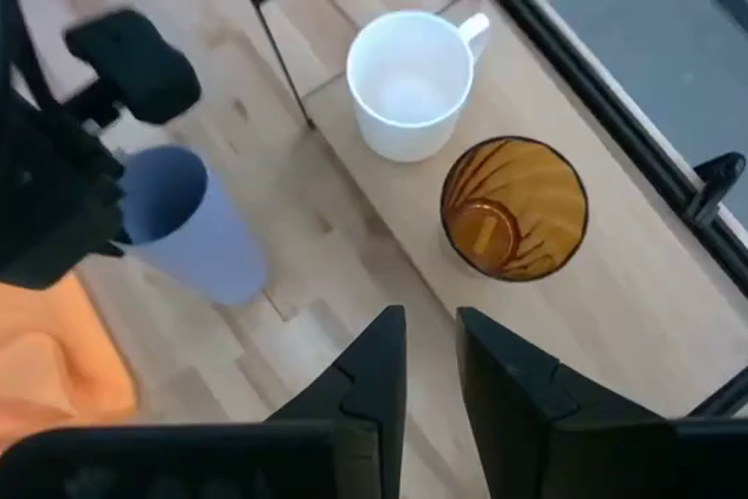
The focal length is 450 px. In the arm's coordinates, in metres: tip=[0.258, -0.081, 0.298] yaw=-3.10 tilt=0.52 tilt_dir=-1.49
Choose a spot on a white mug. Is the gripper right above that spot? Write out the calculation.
White mug: at (403, 83)
Spot straight below the gripper: (416, 324)
Offset right in the picture ~ -0.011 m
Offset up in the picture ~ 0.199 m
Picture right, in the arm's axes = (cos(yaw), sin(yaw)) = (cos(-3.10), sin(-3.10)) = (-0.999, -0.042)
Picture up, in the arm's axes = (-sin(yaw), cos(yaw)) = (0.042, -0.999)
Move = offset right * picture right + offset up * picture up = -0.011 * (-0.999, -0.042) + 0.199 * (0.042, -0.999) = (0.019, -0.198) m
Target = tip + move = (0.258, -0.081) + (0.019, -0.198) = (0.277, -0.279) m
Distance to move = sqrt(0.019**2 + (-0.198)**2) = 0.199 m
Lined up (within 0.02 m)? 0.199 >= 0.02, so no
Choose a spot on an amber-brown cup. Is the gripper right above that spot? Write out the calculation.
Amber-brown cup: at (514, 208)
Spot straight below the gripper: (416, 324)
Offset right in the picture ~ 0.079 m
Offset up in the picture ~ 0.093 m
Picture right, in the arm's axes = (cos(yaw), sin(yaw)) = (cos(-3.10), sin(-3.10)) = (-0.999, -0.042)
Picture up, in the arm's axes = (-sin(yaw), cos(yaw)) = (0.042, -0.999)
Move = offset right * picture right + offset up * picture up = 0.079 * (-0.999, -0.042) + 0.093 * (0.042, -0.999) = (-0.075, -0.096) m
Target = tip + move = (0.258, -0.081) + (-0.075, -0.096) = (0.183, -0.177) m
Distance to move = sqrt((-0.075)**2 + (-0.096)**2) = 0.122 m
Lined up (within 0.02 m)? 0.122 >= 0.02, so no
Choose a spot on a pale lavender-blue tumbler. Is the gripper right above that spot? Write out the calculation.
Pale lavender-blue tumbler: at (184, 228)
Spot straight below the gripper: (416, 324)
Offset right in the picture ~ -0.142 m
Offset up in the picture ~ 0.056 m
Picture right, in the arm's axes = (cos(yaw), sin(yaw)) = (cos(-3.10), sin(-3.10)) = (-0.999, -0.042)
Picture up, in the arm's axes = (-sin(yaw), cos(yaw)) = (0.042, -0.999)
Move = offset right * picture right + offset up * picture up = -0.142 * (-0.999, -0.042) + 0.056 * (0.042, -0.999) = (0.144, -0.050) m
Target = tip + move = (0.258, -0.081) + (0.144, -0.050) = (0.402, -0.131) m
Distance to move = sqrt(0.144**2 + (-0.050)**2) = 0.152 m
Lined up (within 0.02 m)? 0.152 >= 0.02, so no
